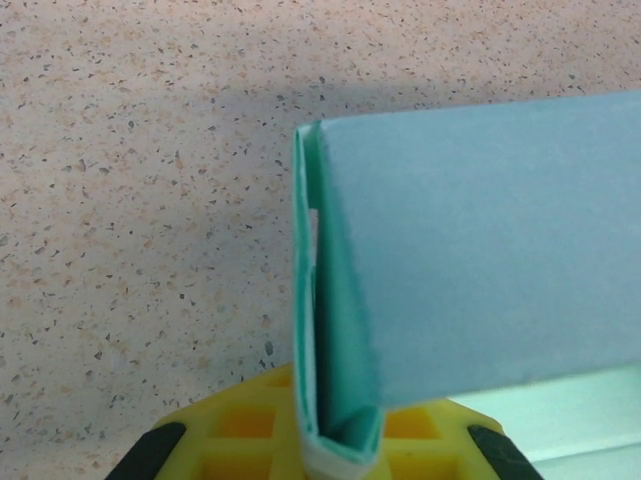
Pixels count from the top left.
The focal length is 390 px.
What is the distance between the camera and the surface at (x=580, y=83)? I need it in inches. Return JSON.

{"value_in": 9.9}

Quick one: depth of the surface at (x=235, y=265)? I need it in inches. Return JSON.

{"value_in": 6.6}

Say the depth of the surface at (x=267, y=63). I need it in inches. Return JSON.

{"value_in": 8.1}

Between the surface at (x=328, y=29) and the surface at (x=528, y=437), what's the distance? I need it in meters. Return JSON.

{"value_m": 0.218}

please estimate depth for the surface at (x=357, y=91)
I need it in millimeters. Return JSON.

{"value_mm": 212}

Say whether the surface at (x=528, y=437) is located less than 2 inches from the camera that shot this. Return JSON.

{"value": false}

